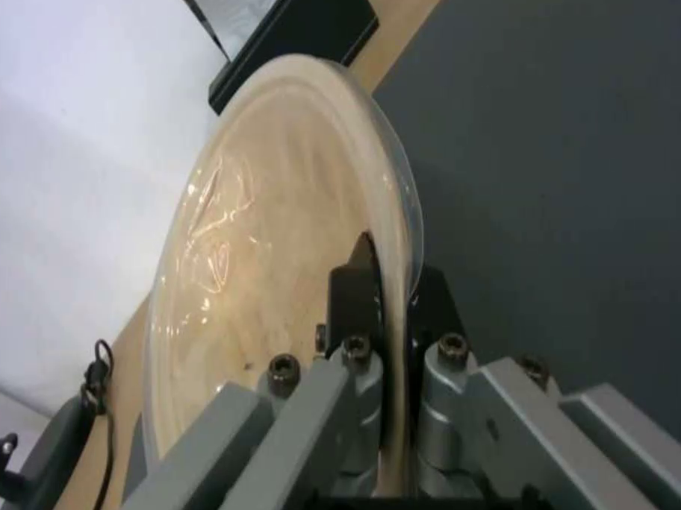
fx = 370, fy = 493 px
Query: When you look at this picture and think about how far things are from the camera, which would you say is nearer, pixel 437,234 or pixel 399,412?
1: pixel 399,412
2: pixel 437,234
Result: 1: pixel 399,412
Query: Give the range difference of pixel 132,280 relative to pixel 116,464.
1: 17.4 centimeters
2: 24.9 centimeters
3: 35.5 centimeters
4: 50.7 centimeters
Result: 2: 24.9 centimeters
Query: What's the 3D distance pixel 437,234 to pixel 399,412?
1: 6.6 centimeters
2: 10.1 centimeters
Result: 2: 10.1 centimeters
